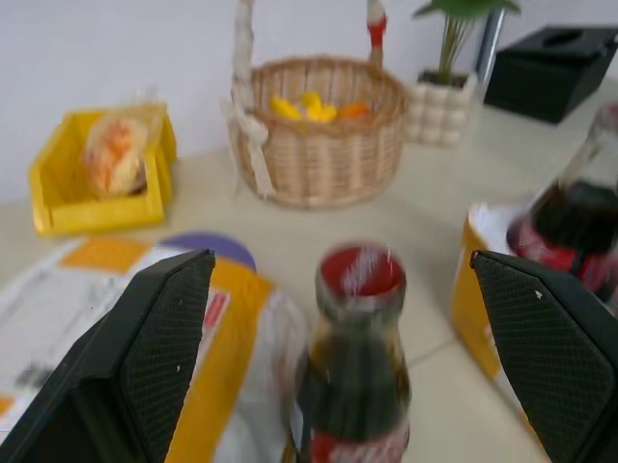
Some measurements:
As the crow flies, the spot at <519, 369> to the red cap at <360, 272> is 5.2 cm.
The distance from the camera to the red cap at <360, 272> is 12.2 cm.
Checking the spot at <131, 421> against the spot at <149, 175>, the farther from the camera turns out to be the spot at <149, 175>.
For the spot at <519, 369> versus the spot at <105, 192>, the deeper object is the spot at <105, 192>.
The distance from the spot at <142, 108> to the spot at <137, 231> is 14.5 cm.
